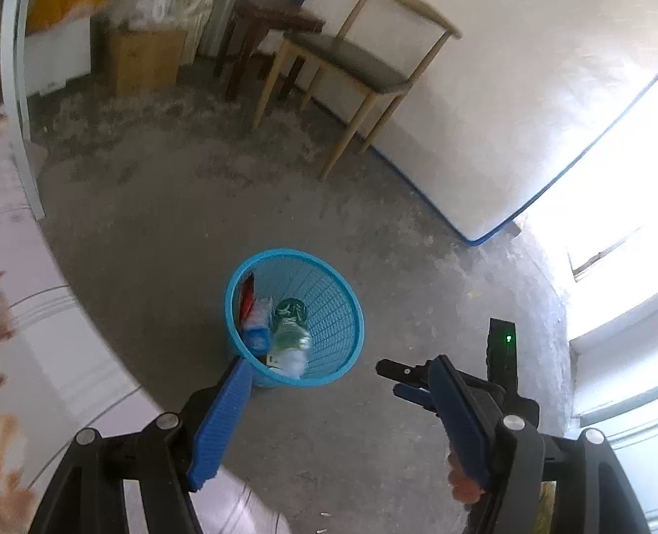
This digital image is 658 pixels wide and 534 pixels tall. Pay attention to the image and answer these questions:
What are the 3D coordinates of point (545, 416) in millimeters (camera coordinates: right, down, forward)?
(975, 654, 988)

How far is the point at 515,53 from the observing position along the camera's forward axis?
0.774 metres

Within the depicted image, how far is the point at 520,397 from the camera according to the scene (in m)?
0.216

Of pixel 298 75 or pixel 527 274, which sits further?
pixel 527 274

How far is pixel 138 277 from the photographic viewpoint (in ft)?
2.015

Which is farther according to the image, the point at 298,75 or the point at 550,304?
the point at 550,304

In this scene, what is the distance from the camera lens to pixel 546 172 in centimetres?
94.8

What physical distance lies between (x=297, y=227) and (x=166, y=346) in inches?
19.94

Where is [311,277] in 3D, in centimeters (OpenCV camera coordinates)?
(-3.5, 2.0, 59.3)

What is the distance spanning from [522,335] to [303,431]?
3.622 feet

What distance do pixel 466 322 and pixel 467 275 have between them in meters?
0.241

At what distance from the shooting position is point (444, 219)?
4.326 ft

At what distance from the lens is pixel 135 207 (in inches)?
27.41

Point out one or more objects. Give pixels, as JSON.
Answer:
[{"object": "window", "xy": [633, 211]}]

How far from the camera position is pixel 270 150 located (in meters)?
1.046

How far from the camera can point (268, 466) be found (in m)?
0.527

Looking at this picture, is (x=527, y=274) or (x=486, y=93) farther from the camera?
(x=527, y=274)

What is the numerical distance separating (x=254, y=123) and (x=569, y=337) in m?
2.082
